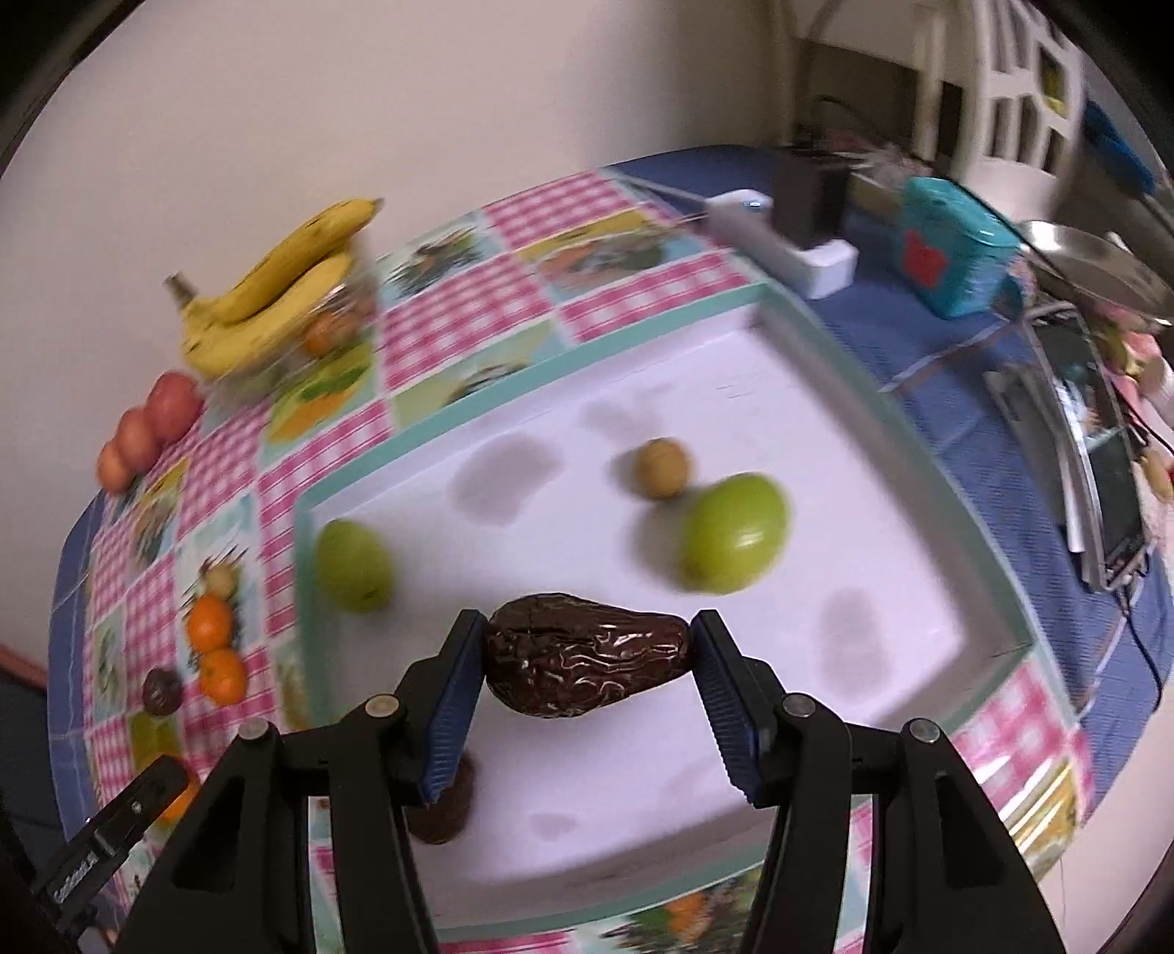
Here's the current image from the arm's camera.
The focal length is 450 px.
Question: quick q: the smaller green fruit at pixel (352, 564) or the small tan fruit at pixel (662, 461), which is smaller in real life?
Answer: the small tan fruit

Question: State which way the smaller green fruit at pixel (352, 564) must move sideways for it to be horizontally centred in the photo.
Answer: right

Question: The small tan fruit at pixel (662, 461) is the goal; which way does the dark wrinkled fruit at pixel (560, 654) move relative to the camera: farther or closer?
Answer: farther

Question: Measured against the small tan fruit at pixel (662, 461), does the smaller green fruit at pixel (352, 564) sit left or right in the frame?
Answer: left

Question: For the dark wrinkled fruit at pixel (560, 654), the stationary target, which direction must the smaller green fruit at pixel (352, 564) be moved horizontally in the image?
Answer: right

